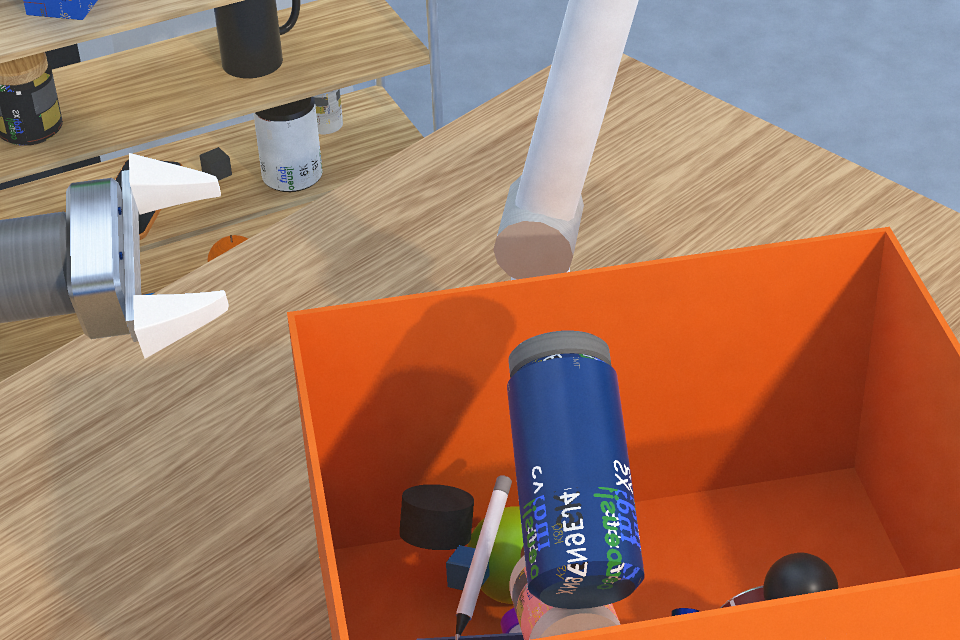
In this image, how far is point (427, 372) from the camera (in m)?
1.219

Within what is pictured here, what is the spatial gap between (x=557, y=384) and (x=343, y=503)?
0.276m

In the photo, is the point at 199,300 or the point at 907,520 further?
the point at 907,520

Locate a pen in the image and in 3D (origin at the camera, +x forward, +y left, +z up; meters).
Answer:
(482,553), at (1.190, -0.002, -0.151)

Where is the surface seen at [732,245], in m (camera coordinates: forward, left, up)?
(1.567, -0.214, 0.063)

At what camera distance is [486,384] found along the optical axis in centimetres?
123.6

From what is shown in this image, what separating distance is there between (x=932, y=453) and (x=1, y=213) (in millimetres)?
1367

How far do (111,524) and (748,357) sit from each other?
0.474 metres

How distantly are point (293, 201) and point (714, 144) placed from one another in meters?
0.693

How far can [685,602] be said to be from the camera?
4.131ft

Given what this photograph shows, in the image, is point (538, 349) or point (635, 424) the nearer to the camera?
point (538, 349)

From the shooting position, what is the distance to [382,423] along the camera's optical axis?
1.241 m

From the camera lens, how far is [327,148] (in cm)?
230.4

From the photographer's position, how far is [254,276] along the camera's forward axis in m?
1.557

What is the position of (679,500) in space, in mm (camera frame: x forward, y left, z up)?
(1334, -144, -130)

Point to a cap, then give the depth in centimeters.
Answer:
(436, 517), 121.8 centimeters

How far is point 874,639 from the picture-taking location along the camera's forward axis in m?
1.004

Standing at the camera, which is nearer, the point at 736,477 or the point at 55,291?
the point at 55,291

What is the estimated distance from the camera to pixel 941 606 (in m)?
0.996
